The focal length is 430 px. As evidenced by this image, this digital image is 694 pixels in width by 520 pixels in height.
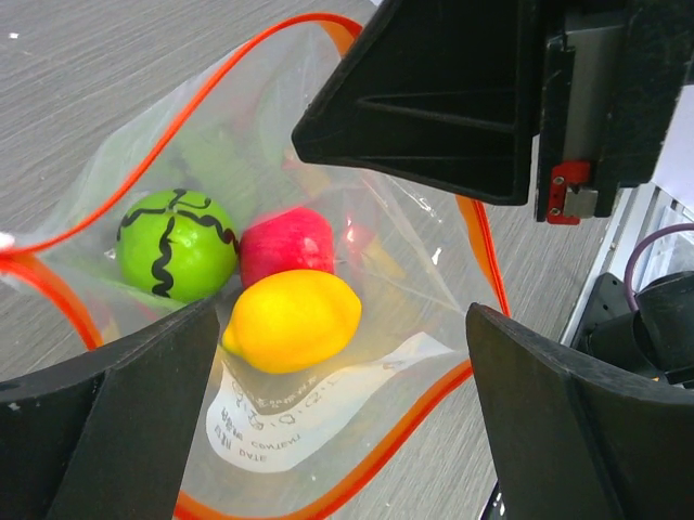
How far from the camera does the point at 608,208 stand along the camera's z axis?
0.317 ft

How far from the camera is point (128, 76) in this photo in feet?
1.365

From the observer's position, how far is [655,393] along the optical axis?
0.070 metres

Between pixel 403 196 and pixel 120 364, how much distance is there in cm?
39.0

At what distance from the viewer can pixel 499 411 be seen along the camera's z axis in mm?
118

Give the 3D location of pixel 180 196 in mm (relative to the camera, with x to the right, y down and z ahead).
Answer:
(-112, -44, 284)

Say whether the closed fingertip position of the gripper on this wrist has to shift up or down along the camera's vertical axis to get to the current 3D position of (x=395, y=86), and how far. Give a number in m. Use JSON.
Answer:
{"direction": "up", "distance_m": 0.066}

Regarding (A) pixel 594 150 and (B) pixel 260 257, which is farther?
(B) pixel 260 257

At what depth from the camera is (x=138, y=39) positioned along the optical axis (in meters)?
0.439

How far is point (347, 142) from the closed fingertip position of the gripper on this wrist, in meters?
0.057

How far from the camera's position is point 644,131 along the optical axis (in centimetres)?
8.0

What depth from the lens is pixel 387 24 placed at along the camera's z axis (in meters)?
0.103

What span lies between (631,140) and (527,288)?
15.66 inches

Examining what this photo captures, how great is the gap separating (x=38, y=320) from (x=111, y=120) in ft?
0.634

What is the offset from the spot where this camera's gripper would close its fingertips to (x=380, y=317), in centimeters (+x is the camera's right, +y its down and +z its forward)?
(3.2, 3.3, 23.3)

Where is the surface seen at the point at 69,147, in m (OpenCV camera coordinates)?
(-0.242, -0.100, 0.367)

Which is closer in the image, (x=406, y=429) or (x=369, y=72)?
(x=369, y=72)

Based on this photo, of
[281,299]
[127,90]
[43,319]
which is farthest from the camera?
[127,90]

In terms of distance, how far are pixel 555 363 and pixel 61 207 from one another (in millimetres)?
381

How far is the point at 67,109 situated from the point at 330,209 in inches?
10.03

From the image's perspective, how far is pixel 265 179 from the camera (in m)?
0.410

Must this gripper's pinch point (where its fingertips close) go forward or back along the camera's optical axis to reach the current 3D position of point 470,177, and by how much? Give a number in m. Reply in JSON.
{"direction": "back", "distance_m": 0.023}

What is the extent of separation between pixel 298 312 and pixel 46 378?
17.7 centimetres

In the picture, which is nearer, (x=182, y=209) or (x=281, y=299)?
(x=281, y=299)

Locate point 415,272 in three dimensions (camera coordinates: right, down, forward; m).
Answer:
(0.067, 0.010, 0.417)

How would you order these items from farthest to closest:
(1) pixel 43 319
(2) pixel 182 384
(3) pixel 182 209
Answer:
(1) pixel 43 319
(3) pixel 182 209
(2) pixel 182 384

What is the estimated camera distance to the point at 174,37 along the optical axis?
1.491ft
